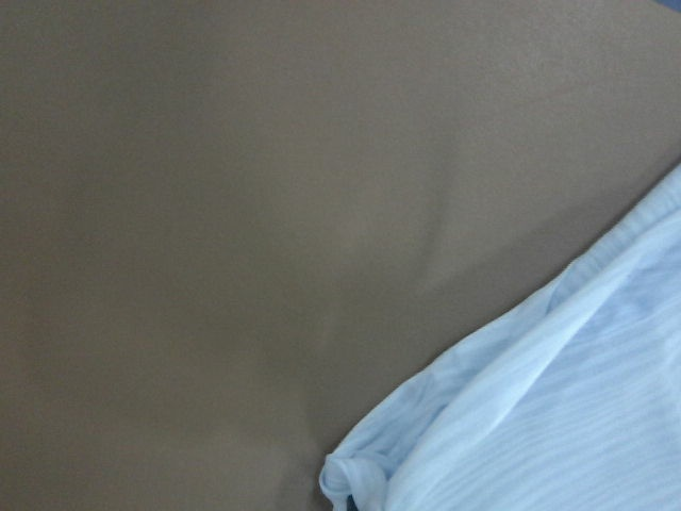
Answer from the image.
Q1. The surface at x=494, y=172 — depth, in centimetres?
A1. 18.1 centimetres

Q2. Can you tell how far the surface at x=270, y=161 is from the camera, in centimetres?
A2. 17.1 centimetres

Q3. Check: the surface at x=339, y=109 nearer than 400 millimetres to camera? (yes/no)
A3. yes

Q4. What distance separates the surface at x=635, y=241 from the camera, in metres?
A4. 0.185 metres

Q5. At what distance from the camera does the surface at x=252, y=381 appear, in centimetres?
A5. 17.1 centimetres

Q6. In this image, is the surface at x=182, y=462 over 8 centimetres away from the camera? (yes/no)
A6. yes

